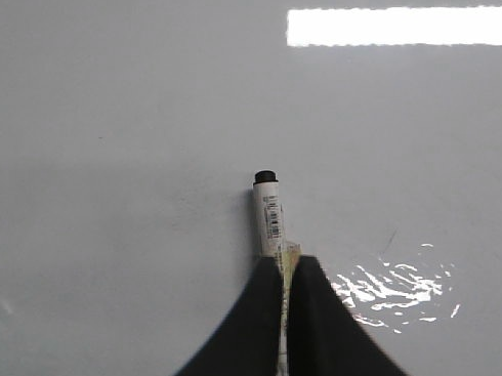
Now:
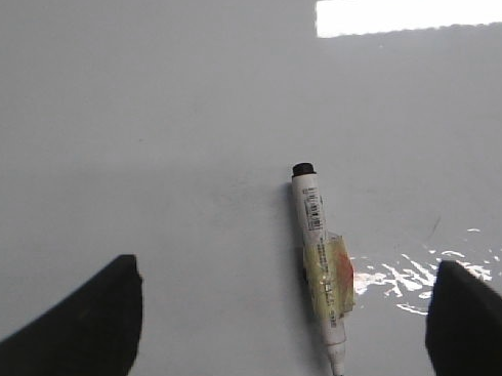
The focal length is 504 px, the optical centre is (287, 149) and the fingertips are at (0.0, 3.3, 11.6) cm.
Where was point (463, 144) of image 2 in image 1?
[422, 161]
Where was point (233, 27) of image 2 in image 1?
[203, 29]
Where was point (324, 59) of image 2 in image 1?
[294, 68]
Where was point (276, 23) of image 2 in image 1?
[247, 28]
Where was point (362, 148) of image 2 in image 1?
[325, 159]
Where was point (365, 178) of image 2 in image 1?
[326, 189]
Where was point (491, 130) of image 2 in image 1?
[449, 149]
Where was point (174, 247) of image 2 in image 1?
[127, 250]
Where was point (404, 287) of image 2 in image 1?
[357, 298]
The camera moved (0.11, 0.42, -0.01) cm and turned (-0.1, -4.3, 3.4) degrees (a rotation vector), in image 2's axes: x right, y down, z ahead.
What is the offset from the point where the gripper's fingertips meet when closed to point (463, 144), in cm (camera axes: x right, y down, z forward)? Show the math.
In image 1: (422, 161)
Lens distortion: small
With the camera's turn undone = (422, 161) rotated by (0.1, 4.3, -3.4) degrees = (464, 151)
Shift in y = 151 - 144 = 7 px, too small to triangulate
Depth by eye ≈ 33.9 cm
Right of the camera = (x - centre x) × depth / focal length = (463 - 287) × 33.9 / 504 = 11.8 cm
Down from the camera = (y - centre y) × depth / focal length = (144 - 149) × 33.9 / 504 = -0.3 cm
Offset = (right, down, depth) - fingertips = (11.8, -0.3, 33.9) - (0.0, 3.3, 11.6) = (11.8, -3.6, 22.3) cm
Is that point where the fingertips would close? no
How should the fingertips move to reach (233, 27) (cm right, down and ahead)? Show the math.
In image 1: (203, 29)
Lens distortion: small
With the camera's turn undone = (203, 29) rotated by (0.1, 4.3, -3.4) degrees = (235, 33)
Shift in y = 33 - 27 = 6 px, too small to triangulate
Depth by eye ≈ 35.1 cm
Right of the camera = (x - centre x) × depth / focal length = (233 - 287) × 35.1 / 504 = -3.8 cm
Down from the camera = (y - centre y) × depth / focal length = (27 - 149) × 35.1 / 504 = -8.5 cm
Offset = (right, down, depth) - fingertips = (-3.8, -8.5, 35.1) - (0.0, 3.3, 11.6) = (-3.8, -11.8, 23.5) cm
Is that point where the fingertips would close? no
